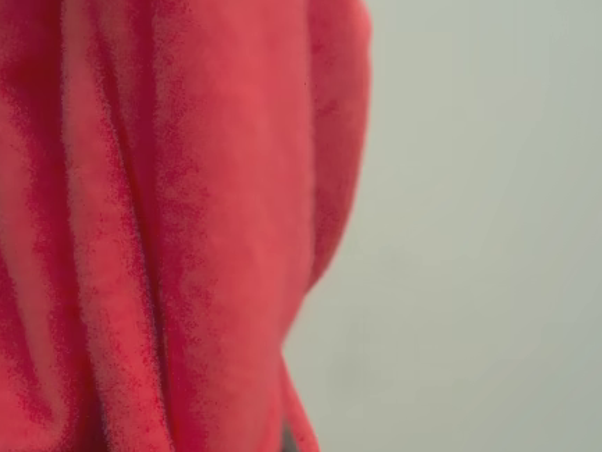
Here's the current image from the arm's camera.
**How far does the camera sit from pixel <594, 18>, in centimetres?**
~57.0 cm

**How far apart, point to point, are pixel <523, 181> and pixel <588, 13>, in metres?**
~0.133 m

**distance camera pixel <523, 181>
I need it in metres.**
~0.616 m

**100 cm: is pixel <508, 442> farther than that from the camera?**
no

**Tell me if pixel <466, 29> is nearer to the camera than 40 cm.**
no

